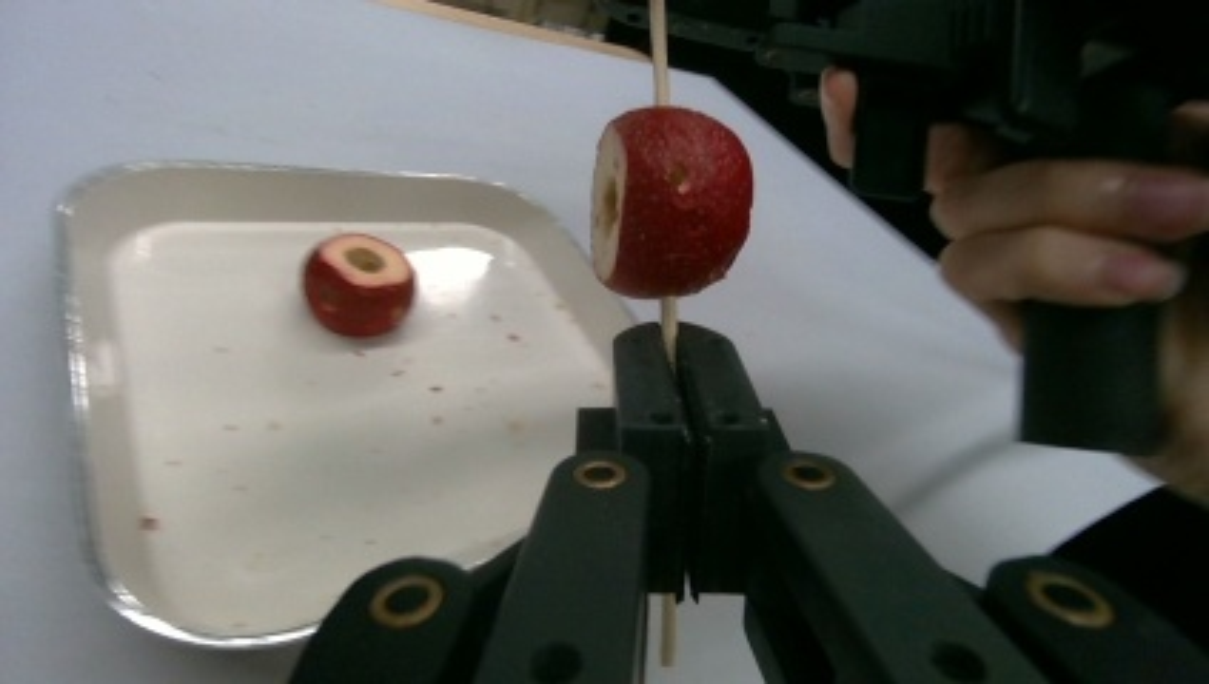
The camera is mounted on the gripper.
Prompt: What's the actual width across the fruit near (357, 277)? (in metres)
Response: 0.030

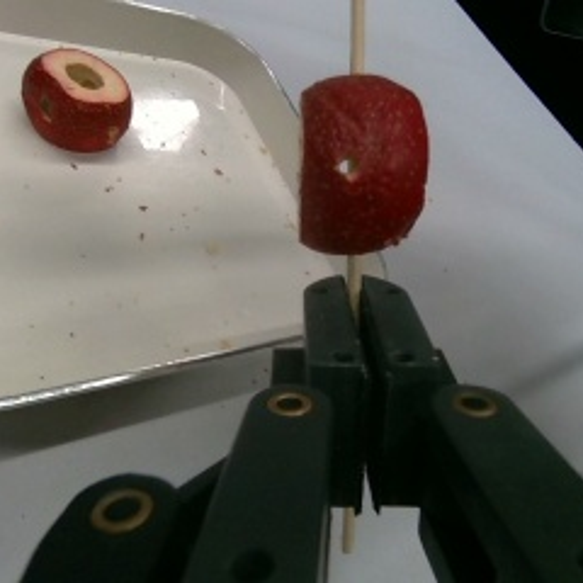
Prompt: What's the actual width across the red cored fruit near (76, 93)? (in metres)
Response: 0.031

